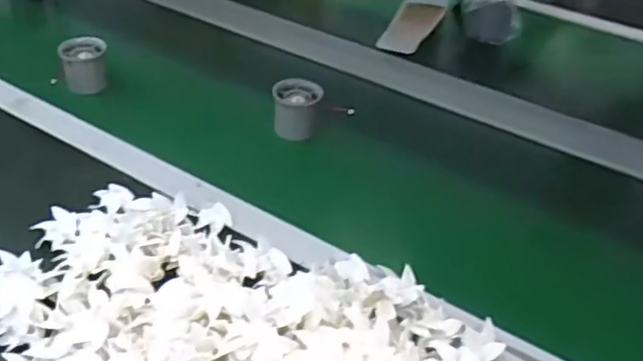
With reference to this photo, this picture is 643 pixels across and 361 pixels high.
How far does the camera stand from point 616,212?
759mm

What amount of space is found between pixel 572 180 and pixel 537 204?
0.183 feet

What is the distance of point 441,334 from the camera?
0.495m

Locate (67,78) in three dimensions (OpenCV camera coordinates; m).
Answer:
(-0.306, -0.123, 0.731)

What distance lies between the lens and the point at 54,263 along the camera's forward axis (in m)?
0.515

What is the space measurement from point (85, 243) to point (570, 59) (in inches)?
40.03

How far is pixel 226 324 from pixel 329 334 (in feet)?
0.239

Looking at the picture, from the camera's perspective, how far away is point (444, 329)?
49.8 centimetres

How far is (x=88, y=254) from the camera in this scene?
515 mm

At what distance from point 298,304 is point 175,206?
0.197 metres

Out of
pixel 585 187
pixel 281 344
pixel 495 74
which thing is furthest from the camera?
pixel 495 74

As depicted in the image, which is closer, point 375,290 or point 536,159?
point 375,290

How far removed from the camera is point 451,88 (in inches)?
33.59

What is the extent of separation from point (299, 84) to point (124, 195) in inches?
9.43

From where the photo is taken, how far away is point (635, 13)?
1.315m

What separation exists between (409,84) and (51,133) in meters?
0.456

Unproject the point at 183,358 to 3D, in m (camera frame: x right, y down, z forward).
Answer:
(-0.095, 0.122, 0.424)

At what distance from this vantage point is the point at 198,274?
497mm

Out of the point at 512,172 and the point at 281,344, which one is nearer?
the point at 281,344

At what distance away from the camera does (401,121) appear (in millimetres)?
852

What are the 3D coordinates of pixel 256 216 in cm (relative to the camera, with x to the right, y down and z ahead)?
(-6.3, 3.4, 59.4)

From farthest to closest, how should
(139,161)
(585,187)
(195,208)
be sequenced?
(585,187) → (139,161) → (195,208)

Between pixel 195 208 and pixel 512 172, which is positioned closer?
pixel 195 208
